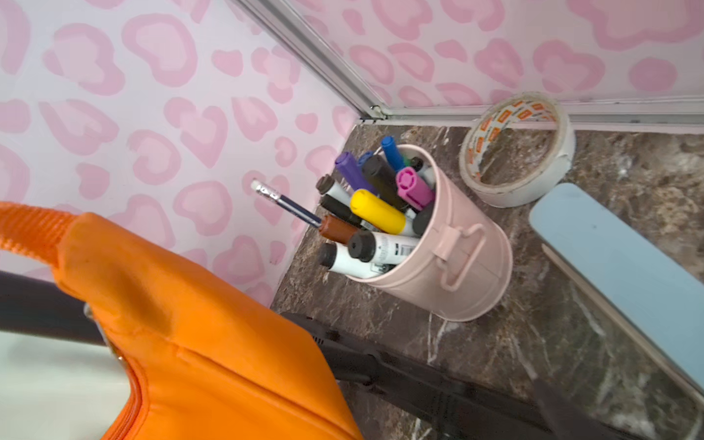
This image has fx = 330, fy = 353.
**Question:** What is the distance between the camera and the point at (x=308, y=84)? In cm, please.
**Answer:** 51.0

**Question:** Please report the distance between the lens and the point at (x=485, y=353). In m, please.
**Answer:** 0.248

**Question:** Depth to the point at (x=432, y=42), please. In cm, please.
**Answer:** 36.6

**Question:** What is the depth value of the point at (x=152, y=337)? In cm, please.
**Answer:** 12.8

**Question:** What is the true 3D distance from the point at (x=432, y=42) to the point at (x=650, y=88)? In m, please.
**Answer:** 0.206

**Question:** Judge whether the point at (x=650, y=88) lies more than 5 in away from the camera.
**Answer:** yes

